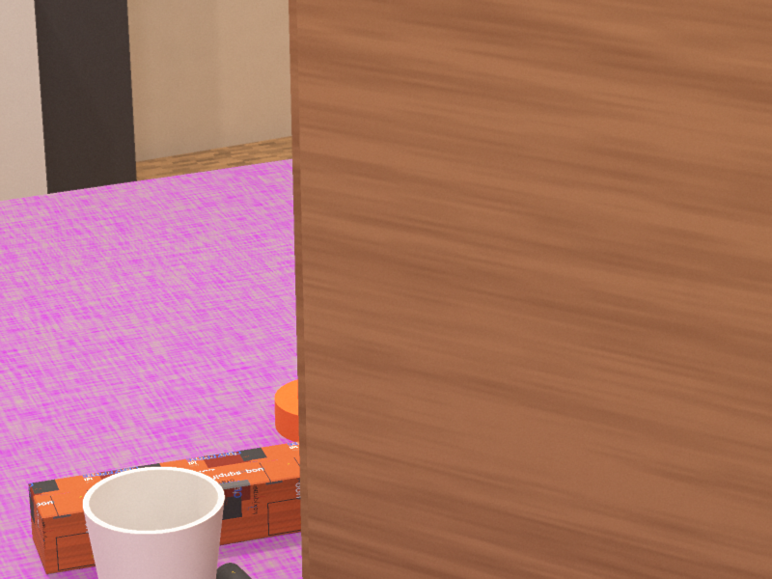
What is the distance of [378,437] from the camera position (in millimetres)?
1057

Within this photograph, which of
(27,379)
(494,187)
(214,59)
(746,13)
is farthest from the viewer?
(214,59)

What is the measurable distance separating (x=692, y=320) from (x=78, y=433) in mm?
534

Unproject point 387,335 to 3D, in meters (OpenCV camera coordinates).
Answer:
(0.001, 0.022, 1.034)

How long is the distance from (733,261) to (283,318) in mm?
640

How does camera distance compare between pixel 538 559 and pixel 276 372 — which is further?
pixel 276 372

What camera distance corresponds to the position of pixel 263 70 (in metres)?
4.564

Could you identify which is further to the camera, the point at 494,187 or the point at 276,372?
the point at 276,372

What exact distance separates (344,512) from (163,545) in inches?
3.58

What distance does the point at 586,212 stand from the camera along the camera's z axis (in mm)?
957

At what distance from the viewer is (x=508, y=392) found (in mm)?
1010

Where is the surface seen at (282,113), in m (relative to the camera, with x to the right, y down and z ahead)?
(-0.218, -0.371, 4.619)

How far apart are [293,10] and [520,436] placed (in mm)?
222

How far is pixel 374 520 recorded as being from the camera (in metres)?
1.076

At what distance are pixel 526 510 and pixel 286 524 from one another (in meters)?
0.249

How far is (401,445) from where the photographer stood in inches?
41.42

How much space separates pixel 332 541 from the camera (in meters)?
1.095

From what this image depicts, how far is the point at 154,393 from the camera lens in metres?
1.420

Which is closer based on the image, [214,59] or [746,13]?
[746,13]

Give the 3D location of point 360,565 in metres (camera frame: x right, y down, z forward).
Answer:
(-0.013, 0.137, 1.091)

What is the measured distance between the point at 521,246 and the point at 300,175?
116 millimetres

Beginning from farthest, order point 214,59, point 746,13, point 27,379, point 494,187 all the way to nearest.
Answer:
point 214,59
point 27,379
point 494,187
point 746,13

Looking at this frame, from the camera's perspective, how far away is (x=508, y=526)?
3.402ft
